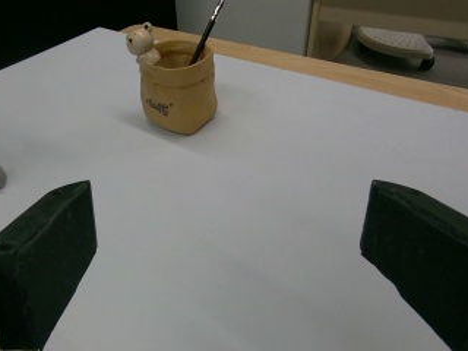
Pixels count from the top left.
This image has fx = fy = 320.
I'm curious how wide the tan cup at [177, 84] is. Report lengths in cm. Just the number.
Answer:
7.6
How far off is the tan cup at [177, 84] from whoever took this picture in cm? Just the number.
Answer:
30.3
